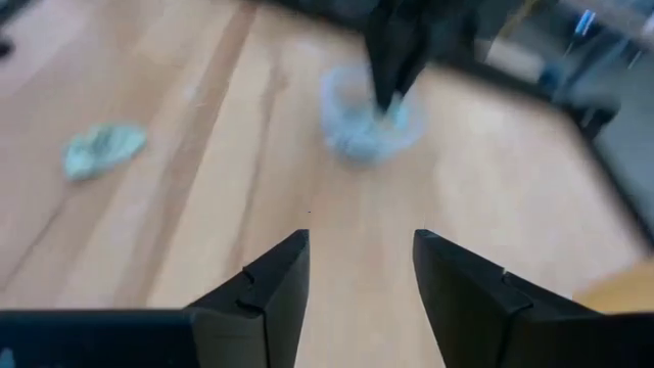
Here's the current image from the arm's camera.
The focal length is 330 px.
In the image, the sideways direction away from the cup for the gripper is left.
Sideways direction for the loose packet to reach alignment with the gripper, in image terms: right.
